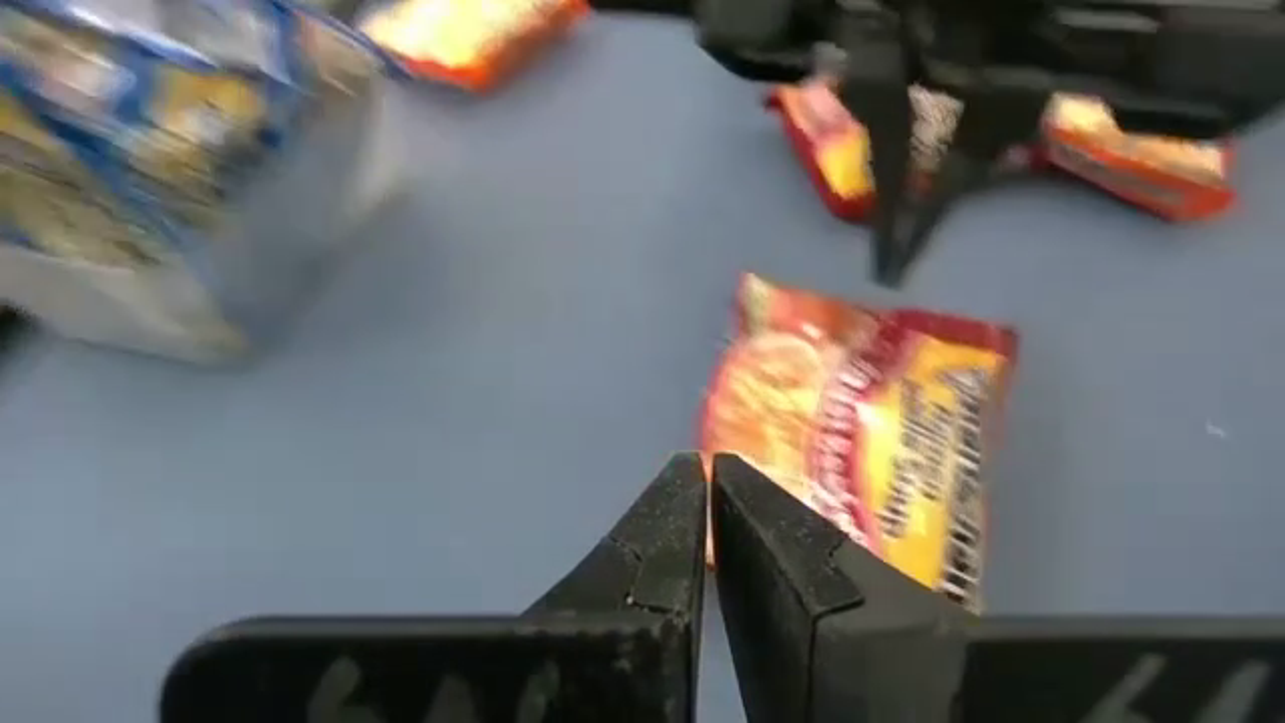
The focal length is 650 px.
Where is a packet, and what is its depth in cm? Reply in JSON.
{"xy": [854, 402], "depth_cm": 23.0}
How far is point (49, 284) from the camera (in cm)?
26.2
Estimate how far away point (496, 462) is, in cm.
26.7
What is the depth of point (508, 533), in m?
0.25
